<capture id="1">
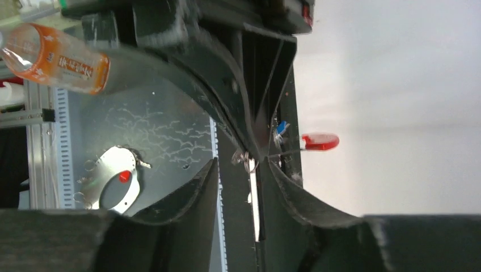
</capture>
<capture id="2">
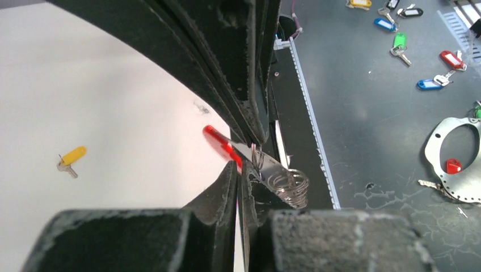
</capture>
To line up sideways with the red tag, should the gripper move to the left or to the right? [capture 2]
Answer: Right.
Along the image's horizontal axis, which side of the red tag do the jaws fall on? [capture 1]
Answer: Right.
